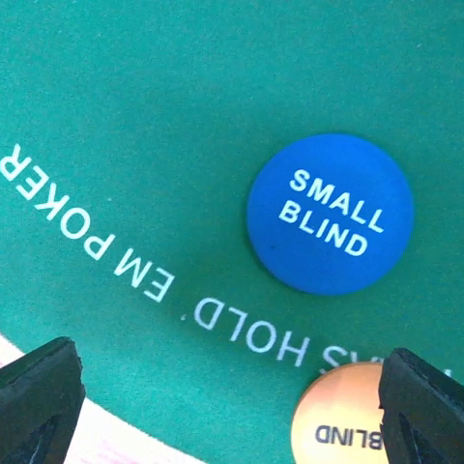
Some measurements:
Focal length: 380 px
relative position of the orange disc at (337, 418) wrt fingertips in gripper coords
1.3 in right / 1.2 in down / 0.4 in forward
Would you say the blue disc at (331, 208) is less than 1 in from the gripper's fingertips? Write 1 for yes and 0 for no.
0
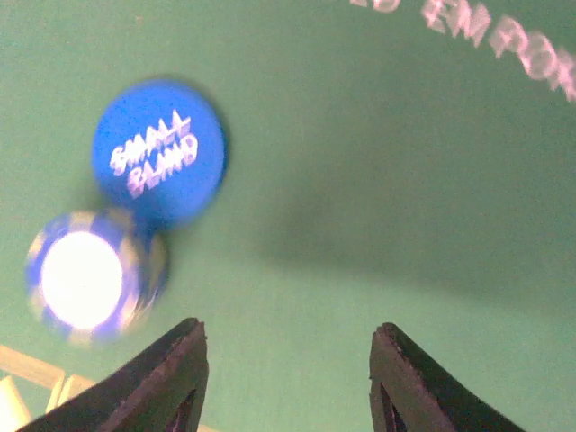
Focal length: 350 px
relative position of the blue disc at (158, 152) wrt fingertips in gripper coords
1.9 in left / 1.5 in up / 1.9 in forward
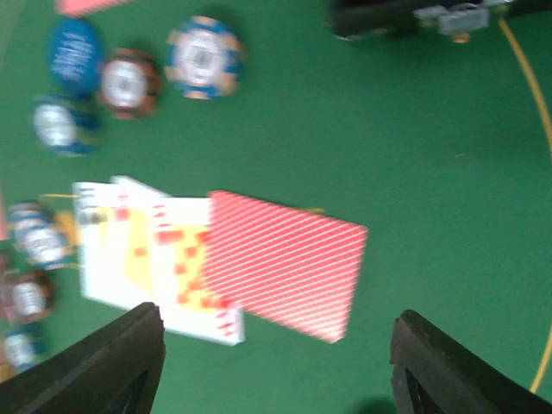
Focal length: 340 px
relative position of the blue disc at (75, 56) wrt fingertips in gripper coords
5.4 in left / 2.6 in up / 6.6 in forward
